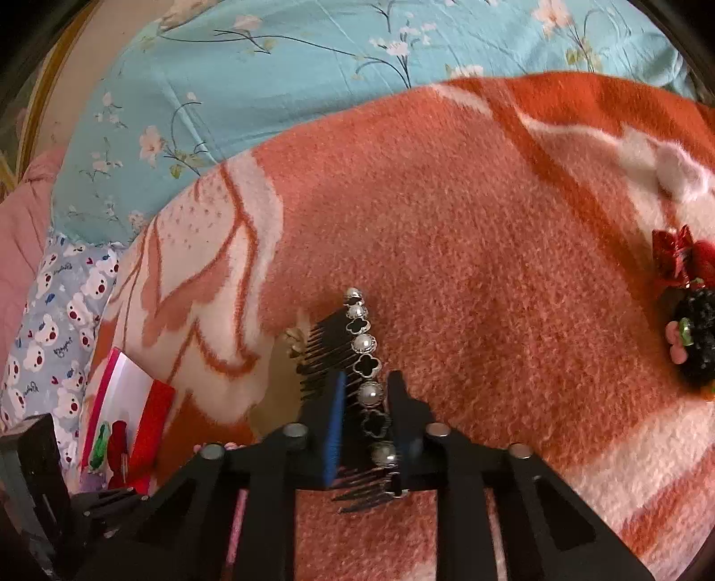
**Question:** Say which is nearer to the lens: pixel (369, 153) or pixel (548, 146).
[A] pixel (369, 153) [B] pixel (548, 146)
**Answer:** B

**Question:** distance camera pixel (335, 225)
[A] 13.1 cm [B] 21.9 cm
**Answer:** B

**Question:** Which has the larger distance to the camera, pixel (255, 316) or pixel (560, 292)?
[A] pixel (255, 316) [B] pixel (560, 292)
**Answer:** A

